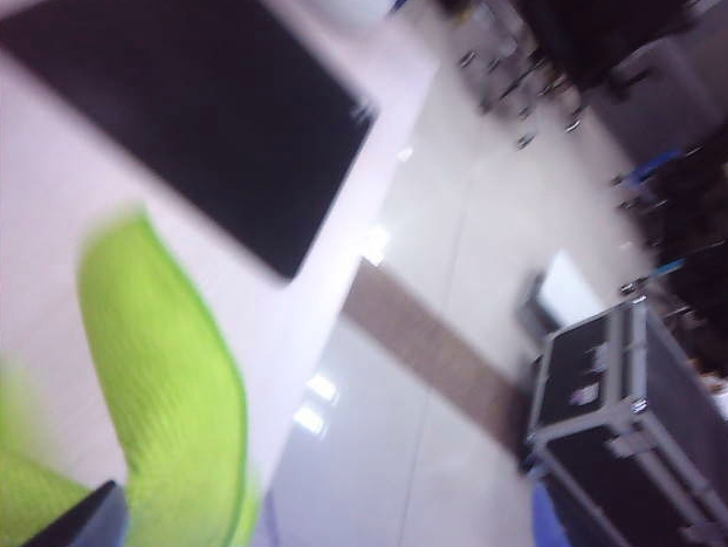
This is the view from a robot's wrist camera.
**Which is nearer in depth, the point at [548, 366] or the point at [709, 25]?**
the point at [548, 366]

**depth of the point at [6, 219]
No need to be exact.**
31 centimetres

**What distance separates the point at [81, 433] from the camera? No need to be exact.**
29 centimetres

